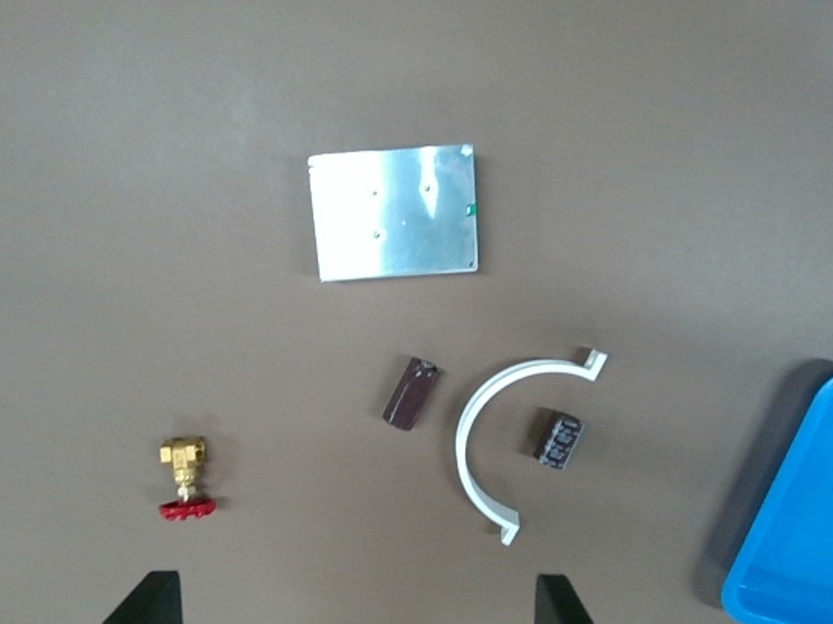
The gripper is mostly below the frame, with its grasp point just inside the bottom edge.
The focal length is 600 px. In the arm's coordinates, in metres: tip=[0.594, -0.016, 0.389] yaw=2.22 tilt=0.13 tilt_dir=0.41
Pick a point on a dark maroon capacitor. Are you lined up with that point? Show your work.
Dark maroon capacitor: at (416, 384)
Where the gripper would land: (397, 354)
Offset right in the picture ≈ 0.017 m
Offset up in the picture ≈ -0.023 m
Picture right, in the arm's axes = (cos(yaw), sin(yaw)) = (cos(2.22), sin(2.22)) = (-0.605, 0.797)
Picture up, in the arm's axes = (-sin(yaw), cos(yaw)) = (-0.797, -0.605)
Move = offset right * picture right + offset up * picture up = 0.017 * (-0.605, 0.797) + (-0.023) * (-0.797, -0.605) = (0.008, 0.027) m
Target = tip + move = (0.594, -0.016) + (0.008, 0.027) = (0.602, 0.011) m
Length of the move = sqrt(0.008^2 + 0.027^2) = 0.028 m
Lined up (within 0.02 m)? 0.028 >= 0.02, so no
